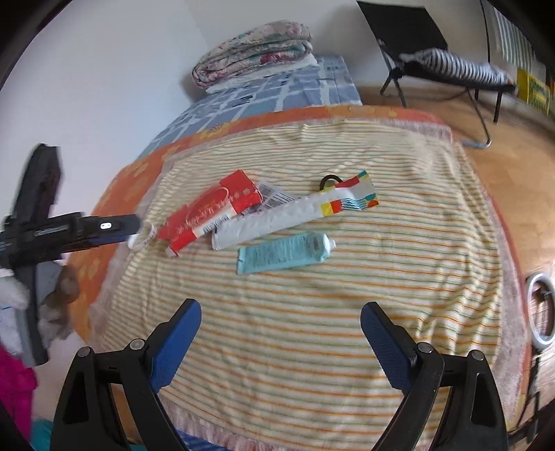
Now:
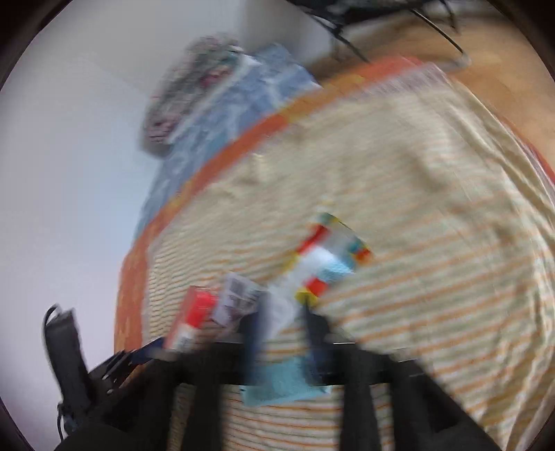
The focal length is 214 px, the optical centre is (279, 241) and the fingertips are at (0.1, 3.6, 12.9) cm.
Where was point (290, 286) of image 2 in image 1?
[320, 199]
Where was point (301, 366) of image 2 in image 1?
[306, 238]
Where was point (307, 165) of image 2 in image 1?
[339, 142]
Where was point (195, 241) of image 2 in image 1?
[228, 159]
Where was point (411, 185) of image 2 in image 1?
[399, 173]
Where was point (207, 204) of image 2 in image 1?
[249, 140]
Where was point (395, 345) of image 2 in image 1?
[371, 245]
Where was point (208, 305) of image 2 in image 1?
[251, 187]
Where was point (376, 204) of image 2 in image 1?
[376, 174]
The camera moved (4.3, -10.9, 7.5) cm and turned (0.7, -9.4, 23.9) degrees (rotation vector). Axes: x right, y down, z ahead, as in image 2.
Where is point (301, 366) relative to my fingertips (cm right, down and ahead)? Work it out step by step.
Same point in image 1: (306, 238)
Lens distortion: too large to triangulate
Depth ≈ 13.7 cm
Right of the camera ≈ 1.6 cm
Down from the camera ≈ 9.2 cm
From the fingertips = (right, down, depth) - fingertips = (1.6, 9.2, 13.7) - (0.1, 3.6, 12.9) = (1.5, 5.6, 0.8) cm
Would closing now pinch that exact spot? no
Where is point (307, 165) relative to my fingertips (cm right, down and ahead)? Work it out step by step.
Same point in image 1: (339, 142)
Lens distortion: too large to triangulate
Depth ≈ 22.2 cm
Right of the camera ≈ 3.1 cm
Down from the camera ≈ -8.3 cm
From the fingertips = (right, down, depth) - fingertips = (3.1, -8.3, 22.2) - (0.1, 3.6, 12.9) = (3.0, -11.9, 9.3) cm
Would closing now pinch that exact spot? no
